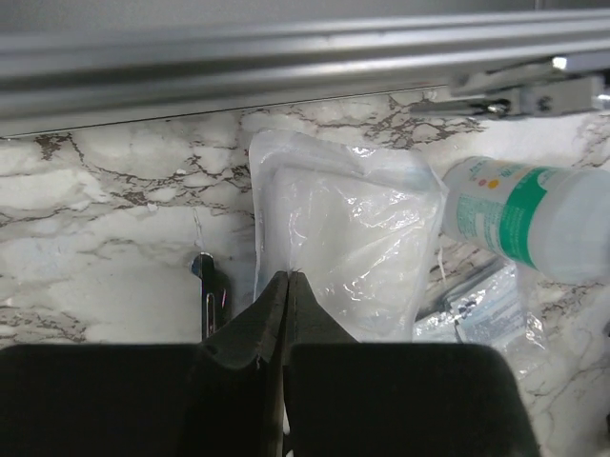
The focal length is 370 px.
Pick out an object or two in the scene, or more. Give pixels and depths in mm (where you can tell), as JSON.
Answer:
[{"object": "clear plastic pouch", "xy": [343, 238]}, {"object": "green label", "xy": [518, 217], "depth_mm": 149}]

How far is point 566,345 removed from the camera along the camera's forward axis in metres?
0.269

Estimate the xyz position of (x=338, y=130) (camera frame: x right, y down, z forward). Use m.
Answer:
(0.014, -0.045, 0.165)

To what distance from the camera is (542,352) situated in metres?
0.261

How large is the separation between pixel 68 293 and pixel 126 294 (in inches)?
0.80

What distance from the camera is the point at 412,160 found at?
173mm

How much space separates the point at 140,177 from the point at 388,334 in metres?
0.133

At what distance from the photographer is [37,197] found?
0.131 metres

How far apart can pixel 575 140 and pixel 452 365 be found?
0.248 meters

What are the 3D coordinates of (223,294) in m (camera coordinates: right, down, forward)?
(-0.037, 0.027, 0.161)

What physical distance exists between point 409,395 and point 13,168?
14.9 cm

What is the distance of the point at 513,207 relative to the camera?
0.152m

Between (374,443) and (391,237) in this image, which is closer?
(374,443)

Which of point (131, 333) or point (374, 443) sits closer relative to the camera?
point (374, 443)

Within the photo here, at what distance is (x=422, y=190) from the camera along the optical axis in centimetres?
17.4

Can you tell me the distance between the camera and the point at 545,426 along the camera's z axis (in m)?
0.285

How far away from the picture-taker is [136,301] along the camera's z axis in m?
0.152

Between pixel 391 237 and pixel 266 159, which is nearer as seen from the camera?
pixel 266 159
